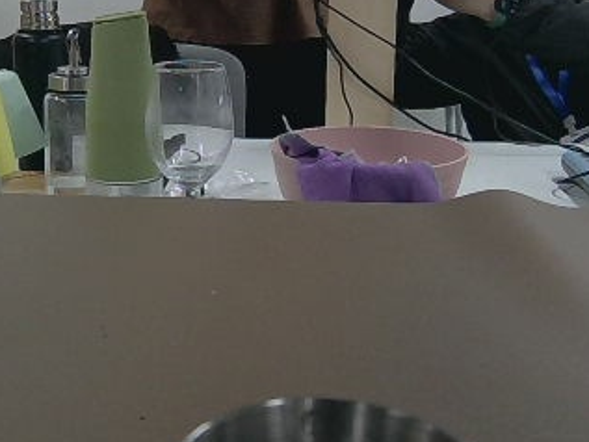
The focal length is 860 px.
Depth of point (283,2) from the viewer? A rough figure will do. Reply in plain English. Looks like 61 inches.
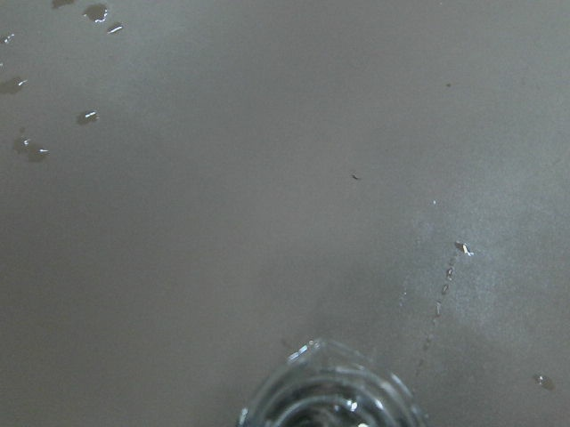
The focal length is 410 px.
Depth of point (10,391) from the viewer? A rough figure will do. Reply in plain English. Looks like 7 inches.
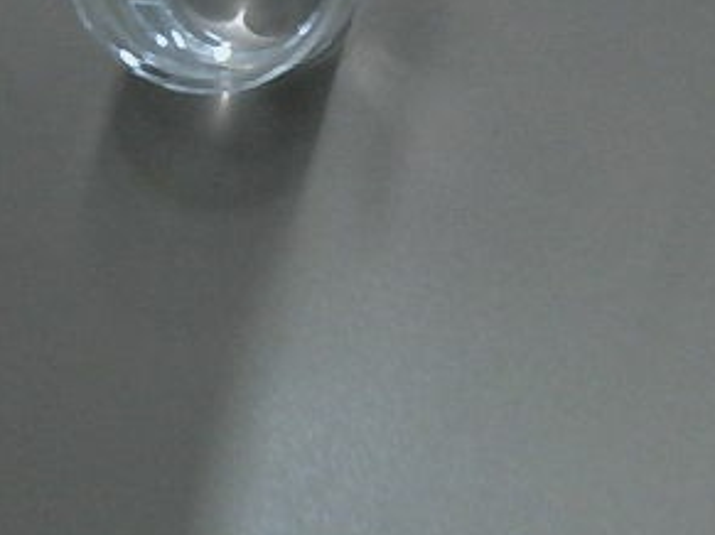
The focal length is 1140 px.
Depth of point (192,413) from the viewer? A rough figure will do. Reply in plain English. Looks like 11 inches.
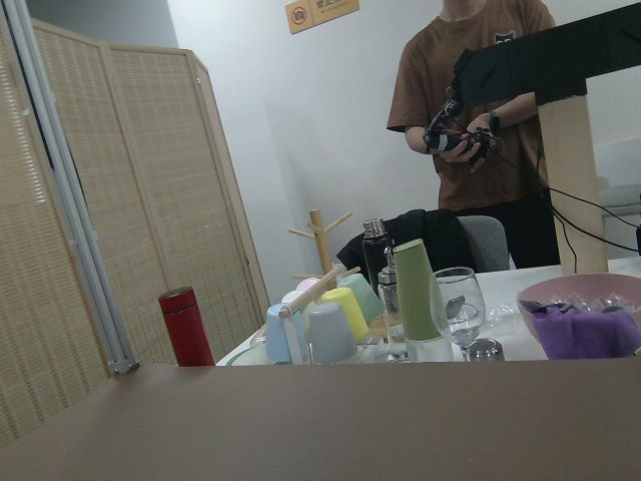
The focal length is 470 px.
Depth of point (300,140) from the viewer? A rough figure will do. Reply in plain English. Looks like 105 inches.
